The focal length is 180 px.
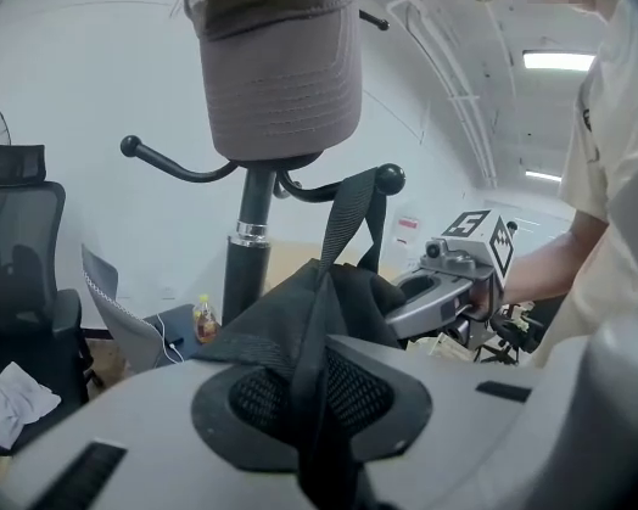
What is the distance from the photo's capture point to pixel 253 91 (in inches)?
2.89

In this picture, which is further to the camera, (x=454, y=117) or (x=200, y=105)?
(x=454, y=117)

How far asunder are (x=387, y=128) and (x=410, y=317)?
1.941m

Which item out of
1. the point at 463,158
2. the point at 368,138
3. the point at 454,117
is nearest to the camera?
the point at 368,138

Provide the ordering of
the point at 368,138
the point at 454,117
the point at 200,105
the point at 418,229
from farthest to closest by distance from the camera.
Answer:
the point at 454,117 > the point at 418,229 > the point at 368,138 > the point at 200,105

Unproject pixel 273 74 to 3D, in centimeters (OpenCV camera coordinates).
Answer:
(-2.2, -9.2, 6.7)

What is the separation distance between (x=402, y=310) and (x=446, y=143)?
10.232ft

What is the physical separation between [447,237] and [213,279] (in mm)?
1200

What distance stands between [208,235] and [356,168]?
1.261 meters

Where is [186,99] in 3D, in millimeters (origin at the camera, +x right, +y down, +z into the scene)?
(-699, -837, 638)

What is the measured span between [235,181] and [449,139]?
302.6cm

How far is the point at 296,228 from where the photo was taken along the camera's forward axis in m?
1.334

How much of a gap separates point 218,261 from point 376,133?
1.691m

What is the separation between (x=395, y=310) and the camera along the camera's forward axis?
0.173 metres

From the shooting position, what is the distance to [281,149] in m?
0.095

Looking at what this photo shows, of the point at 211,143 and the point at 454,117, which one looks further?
the point at 454,117

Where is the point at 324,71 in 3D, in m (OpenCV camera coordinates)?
(0.005, -0.096, 0.070)

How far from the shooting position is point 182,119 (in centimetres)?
67.1

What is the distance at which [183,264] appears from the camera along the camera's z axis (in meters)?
0.926

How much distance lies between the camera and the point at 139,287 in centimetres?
79.9

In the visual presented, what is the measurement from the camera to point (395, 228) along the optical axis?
1907mm

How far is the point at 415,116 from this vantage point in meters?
1.647
